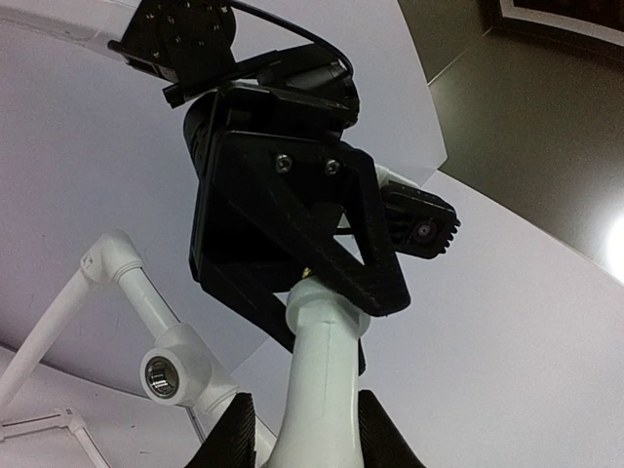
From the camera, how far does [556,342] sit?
500 mm

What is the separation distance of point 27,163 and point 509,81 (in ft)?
4.465

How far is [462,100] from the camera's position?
102.0 cm

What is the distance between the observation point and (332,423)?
0.070m

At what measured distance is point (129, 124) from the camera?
0.421 metres

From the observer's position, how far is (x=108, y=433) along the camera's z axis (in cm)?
47.7

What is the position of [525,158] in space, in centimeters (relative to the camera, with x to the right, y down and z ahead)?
(61.5, -21.3, 78.4)

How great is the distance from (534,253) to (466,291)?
180 mm

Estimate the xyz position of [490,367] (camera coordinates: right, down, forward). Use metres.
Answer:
(0.357, 0.254, 0.543)

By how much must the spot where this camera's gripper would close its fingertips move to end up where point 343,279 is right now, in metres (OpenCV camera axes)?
(0.010, -0.037, 0.009)

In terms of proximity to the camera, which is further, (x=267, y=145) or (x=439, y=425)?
(x=439, y=425)

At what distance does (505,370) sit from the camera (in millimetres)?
525

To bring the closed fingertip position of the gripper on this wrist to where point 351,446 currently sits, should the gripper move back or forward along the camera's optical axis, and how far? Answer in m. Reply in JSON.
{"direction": "back", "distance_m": 0.027}

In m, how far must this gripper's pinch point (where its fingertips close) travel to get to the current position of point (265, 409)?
0.711

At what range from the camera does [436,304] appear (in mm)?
666

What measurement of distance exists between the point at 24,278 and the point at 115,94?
332 millimetres

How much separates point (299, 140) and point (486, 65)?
133.2cm

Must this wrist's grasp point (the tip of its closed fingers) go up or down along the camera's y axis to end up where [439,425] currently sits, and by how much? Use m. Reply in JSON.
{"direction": "down", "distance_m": 0.308}

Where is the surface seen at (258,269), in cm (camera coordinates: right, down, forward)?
(-1.8, 1.4, 13.4)

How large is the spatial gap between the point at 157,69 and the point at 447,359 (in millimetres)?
658

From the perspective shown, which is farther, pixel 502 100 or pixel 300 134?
pixel 502 100

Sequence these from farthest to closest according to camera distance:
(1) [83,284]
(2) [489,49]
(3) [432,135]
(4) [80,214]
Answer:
(2) [489,49]
(3) [432,135]
(4) [80,214]
(1) [83,284]

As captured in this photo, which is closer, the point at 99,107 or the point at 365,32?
the point at 99,107

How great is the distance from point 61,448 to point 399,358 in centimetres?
65.0

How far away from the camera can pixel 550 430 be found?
420 mm

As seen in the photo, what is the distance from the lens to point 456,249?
0.710m

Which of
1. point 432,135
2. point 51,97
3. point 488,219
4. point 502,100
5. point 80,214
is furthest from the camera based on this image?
point 502,100
